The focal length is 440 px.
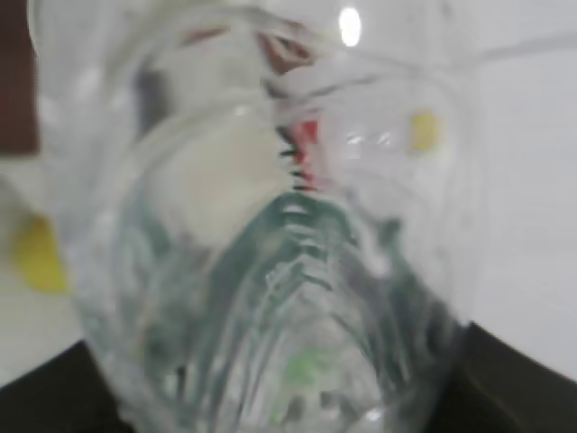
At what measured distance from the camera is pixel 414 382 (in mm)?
82

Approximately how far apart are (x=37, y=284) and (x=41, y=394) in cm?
22.8

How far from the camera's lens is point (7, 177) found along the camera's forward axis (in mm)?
258

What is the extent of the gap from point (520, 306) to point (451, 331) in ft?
1.00

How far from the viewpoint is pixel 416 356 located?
0.269 ft

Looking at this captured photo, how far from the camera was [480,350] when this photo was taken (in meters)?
0.07

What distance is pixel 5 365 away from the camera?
240 millimetres

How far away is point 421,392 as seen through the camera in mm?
77

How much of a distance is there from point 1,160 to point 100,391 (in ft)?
0.80

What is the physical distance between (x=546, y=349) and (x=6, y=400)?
0.37 metres

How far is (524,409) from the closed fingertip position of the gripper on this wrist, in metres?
0.07

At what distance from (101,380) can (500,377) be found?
2.37 inches

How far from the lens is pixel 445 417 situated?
0.07 metres

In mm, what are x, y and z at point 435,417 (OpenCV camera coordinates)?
(23, 34, 71)

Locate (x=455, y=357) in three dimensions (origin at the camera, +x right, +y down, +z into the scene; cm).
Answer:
(2.7, 2.6, 7.3)

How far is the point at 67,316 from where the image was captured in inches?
10.92

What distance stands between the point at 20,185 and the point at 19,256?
4.2 cm

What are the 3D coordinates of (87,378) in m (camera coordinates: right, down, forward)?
(-0.031, 0.027, 0.068)

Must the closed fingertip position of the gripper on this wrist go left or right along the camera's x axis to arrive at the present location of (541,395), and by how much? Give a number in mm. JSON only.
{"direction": "right", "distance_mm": 36}

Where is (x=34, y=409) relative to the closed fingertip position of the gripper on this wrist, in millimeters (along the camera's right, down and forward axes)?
(-33, 3, -62)

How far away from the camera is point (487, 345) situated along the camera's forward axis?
0.08 m
